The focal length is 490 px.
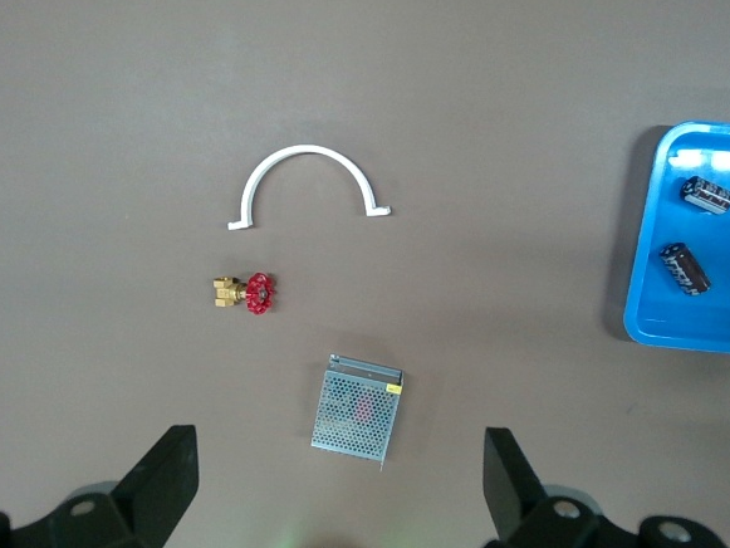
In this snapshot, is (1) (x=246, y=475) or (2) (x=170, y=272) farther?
(1) (x=246, y=475)

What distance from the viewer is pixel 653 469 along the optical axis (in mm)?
650

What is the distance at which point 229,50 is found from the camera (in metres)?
0.58

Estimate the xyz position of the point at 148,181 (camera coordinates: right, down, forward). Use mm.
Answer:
(-275, -118, 620)

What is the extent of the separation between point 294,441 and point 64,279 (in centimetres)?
38.1

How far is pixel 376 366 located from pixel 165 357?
28.9cm

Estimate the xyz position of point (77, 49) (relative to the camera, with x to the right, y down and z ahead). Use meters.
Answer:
(-0.353, -0.275, 0.594)

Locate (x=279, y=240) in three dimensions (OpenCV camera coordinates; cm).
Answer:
(-10.9, -4.3, 62.4)

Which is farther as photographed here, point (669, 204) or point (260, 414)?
point (260, 414)

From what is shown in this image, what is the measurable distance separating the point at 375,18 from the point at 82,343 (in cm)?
57.3

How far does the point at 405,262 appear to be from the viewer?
0.62m

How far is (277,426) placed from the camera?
2.222 feet

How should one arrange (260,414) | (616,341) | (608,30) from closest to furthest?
(608,30), (616,341), (260,414)

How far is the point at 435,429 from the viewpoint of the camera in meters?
0.66

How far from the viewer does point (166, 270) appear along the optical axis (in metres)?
0.64

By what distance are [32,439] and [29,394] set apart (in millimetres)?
71

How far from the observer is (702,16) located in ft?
1.76

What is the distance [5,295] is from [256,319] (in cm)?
34.9

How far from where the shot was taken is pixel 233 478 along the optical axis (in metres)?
0.70

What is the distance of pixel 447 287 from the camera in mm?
620

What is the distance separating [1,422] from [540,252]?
789 millimetres

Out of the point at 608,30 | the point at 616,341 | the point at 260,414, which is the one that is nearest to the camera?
the point at 608,30
